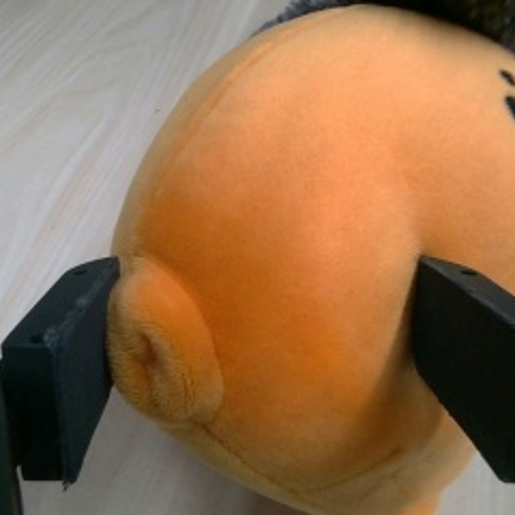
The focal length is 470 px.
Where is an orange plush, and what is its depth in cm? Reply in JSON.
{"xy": [329, 234], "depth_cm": 8.6}
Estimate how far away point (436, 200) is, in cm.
9.1
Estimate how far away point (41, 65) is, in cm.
25.1
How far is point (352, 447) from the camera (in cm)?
9.8
